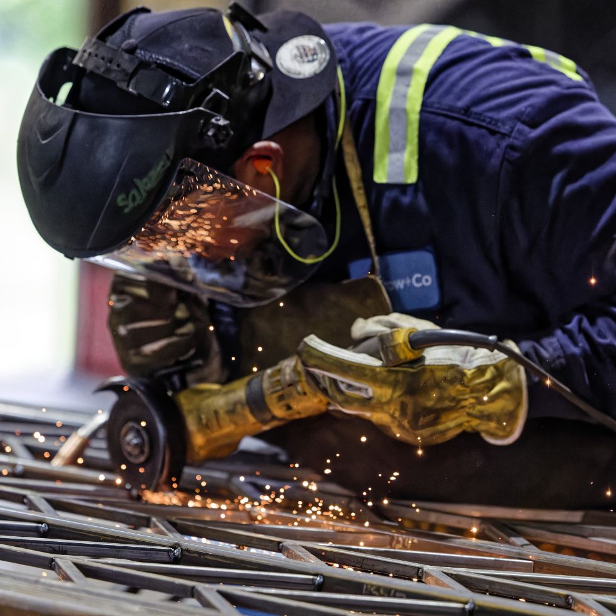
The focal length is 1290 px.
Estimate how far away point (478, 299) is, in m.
1.339
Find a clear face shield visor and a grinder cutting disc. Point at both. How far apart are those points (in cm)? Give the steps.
Clear face shield visor: pixel (222, 241), depth ≈ 136.5 cm
Grinder cutting disc: pixel (146, 435), depth ≈ 144.2 cm
Gap in the image plane ≈ 23.1 cm
Depth gap = 144.2 - 136.5 = 7.7 cm
Distance = √(gap in the image plane² + depth gap²) = √(23.1² + 7.7²) = 24.3 cm
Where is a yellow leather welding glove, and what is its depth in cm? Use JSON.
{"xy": [420, 385], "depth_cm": 128.9}
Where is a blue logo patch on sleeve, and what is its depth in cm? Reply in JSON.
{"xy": [405, 278], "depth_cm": 134.6}
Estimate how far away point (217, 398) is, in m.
1.430
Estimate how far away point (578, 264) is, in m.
1.296
